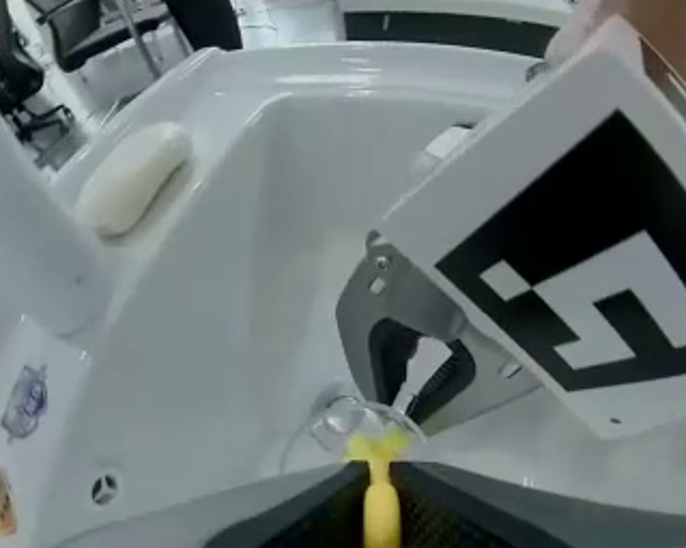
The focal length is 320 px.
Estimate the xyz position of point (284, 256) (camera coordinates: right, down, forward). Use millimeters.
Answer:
(-51, -15, 285)

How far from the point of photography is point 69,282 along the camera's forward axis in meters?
0.129

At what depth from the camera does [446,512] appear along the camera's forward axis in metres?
0.068

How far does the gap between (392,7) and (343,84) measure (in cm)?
41.5

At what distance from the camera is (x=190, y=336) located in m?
0.195

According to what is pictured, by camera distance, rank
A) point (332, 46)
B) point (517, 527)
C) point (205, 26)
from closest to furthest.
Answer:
1. point (517, 527)
2. point (332, 46)
3. point (205, 26)

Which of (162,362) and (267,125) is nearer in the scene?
(162,362)

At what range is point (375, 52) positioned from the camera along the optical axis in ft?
0.809

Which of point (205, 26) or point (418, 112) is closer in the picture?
point (418, 112)

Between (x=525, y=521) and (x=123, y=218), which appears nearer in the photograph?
(x=525, y=521)

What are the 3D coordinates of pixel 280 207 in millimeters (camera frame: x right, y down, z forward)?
(-53, -57, 275)

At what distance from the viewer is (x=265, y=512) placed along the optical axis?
0.216ft

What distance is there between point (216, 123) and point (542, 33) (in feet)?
1.833

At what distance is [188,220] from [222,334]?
82 mm

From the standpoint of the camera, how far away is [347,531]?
0.079m

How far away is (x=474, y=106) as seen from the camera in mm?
210

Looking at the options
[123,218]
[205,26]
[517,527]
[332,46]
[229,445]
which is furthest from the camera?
[205,26]

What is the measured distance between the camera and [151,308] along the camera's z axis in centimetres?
16.7

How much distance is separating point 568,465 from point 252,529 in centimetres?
24.9

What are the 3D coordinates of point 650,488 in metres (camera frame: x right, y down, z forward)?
(0.235, 0.162, 0.154)

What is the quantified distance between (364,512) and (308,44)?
0.339 meters

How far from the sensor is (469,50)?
0.226 meters

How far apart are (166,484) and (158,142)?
216 mm
